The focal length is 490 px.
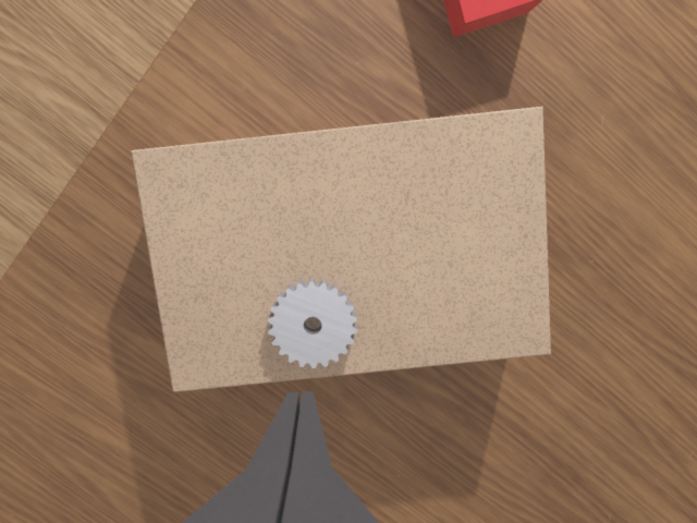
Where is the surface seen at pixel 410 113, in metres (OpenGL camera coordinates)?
(0.036, 0.087, -0.291)

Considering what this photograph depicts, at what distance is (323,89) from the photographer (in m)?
0.288

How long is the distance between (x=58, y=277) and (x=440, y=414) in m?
0.258

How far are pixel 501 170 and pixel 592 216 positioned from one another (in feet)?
0.319

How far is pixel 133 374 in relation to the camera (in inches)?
12.42

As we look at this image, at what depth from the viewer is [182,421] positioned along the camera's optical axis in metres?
0.322

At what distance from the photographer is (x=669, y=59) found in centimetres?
28.9

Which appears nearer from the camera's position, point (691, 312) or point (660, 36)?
point (660, 36)

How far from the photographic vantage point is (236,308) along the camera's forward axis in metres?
0.253

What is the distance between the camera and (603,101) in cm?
29.2

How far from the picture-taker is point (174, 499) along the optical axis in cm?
33.1

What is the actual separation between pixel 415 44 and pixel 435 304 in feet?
0.495

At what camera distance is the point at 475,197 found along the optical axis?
24.5cm

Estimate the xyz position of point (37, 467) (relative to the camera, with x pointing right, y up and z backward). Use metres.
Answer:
(-0.208, -0.138, -0.325)

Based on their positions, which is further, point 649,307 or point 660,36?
point 649,307

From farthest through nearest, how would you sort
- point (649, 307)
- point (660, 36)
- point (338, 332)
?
point (649, 307) → point (660, 36) → point (338, 332)

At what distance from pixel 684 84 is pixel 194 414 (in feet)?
1.189
